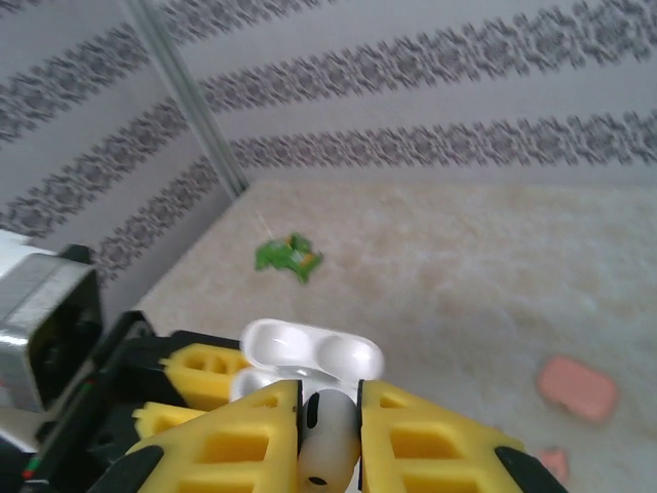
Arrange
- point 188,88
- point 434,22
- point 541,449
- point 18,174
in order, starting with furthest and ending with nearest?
point 188,88 → point 18,174 → point 434,22 → point 541,449

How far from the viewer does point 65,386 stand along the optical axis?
0.482ft

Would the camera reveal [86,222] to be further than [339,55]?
Yes

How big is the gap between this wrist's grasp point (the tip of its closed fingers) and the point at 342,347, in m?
0.081

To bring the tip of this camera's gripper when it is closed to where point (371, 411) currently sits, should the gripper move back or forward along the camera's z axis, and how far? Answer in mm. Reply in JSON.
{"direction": "back", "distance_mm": 18}

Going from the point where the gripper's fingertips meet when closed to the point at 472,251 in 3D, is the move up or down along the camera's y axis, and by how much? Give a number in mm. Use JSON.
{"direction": "up", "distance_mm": 35}

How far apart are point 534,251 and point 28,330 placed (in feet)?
1.711

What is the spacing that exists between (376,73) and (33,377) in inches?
23.16

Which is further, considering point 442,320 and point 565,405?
point 442,320

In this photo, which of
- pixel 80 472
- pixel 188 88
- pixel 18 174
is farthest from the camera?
pixel 188 88

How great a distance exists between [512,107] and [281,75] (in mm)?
374

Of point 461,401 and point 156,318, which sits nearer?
point 461,401

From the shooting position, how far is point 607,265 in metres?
0.457

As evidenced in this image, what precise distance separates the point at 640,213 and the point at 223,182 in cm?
76.4

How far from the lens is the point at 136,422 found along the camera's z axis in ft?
0.520

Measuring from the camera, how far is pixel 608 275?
0.446 meters

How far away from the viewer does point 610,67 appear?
0.458 m

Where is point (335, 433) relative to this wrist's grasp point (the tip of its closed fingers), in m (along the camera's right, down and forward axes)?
(0.001, 0.002, -0.011)

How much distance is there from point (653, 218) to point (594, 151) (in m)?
0.110

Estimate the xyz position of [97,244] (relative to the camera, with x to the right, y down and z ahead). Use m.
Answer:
(-0.406, -0.010, 0.702)

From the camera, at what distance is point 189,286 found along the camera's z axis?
70.1 cm

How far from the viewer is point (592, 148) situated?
526 millimetres

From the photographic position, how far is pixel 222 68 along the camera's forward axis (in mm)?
739

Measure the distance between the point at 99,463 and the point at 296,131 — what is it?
67.7cm

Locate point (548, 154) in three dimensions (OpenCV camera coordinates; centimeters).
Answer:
(30.7, -13.5, 56.0)

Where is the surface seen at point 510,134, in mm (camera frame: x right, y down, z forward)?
(257, -165, 566)

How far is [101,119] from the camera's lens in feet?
2.248
